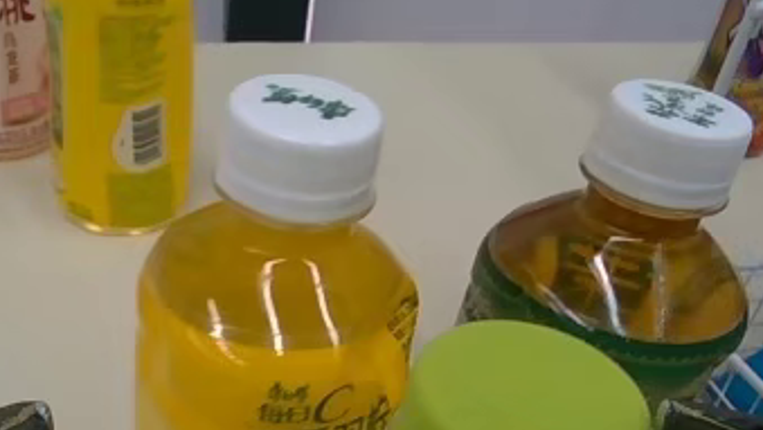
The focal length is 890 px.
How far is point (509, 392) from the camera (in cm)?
9.7
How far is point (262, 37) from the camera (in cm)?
74.1
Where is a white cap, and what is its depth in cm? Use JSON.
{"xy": [667, 147], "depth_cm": 17.6}
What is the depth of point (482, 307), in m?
0.21
